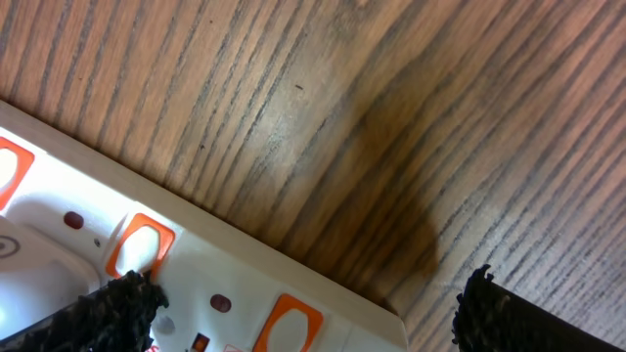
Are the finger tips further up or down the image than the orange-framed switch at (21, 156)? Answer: Down.
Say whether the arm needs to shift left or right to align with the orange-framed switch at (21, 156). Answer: Left.
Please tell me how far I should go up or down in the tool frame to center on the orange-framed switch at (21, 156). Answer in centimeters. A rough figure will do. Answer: Up: 3 centimeters.
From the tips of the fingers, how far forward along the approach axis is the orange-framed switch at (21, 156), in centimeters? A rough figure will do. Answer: 3 centimeters.
